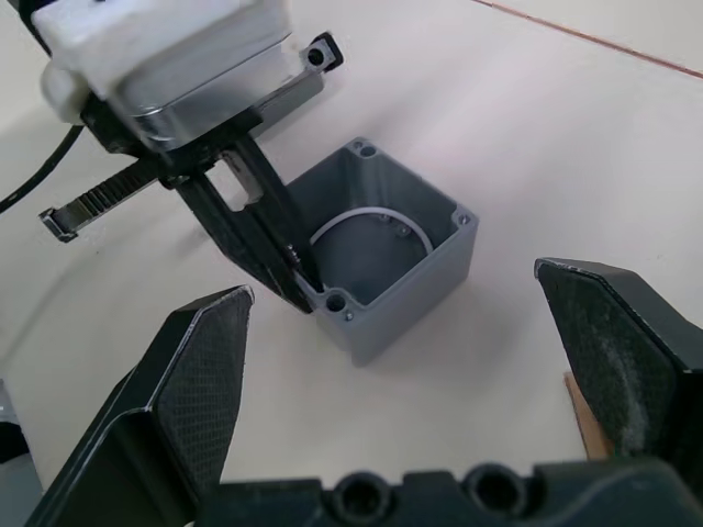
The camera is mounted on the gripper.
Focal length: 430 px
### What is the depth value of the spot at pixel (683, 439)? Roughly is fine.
6 cm

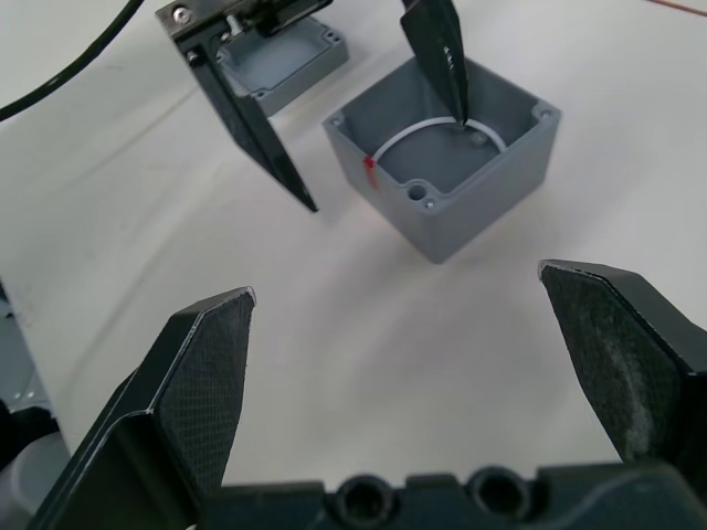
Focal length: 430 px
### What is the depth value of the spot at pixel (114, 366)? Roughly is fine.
20 cm

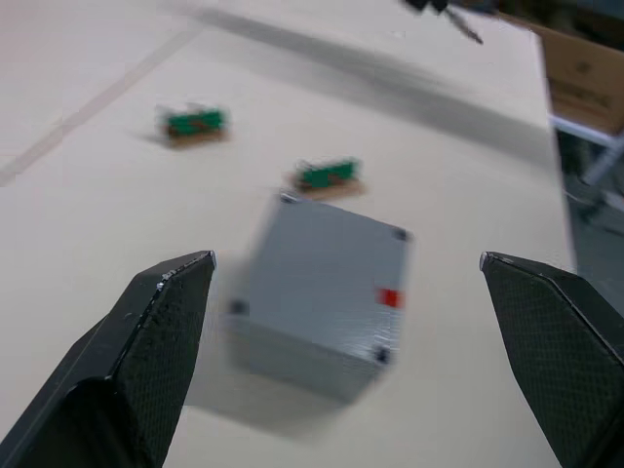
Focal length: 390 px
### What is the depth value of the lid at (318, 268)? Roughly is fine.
18 cm

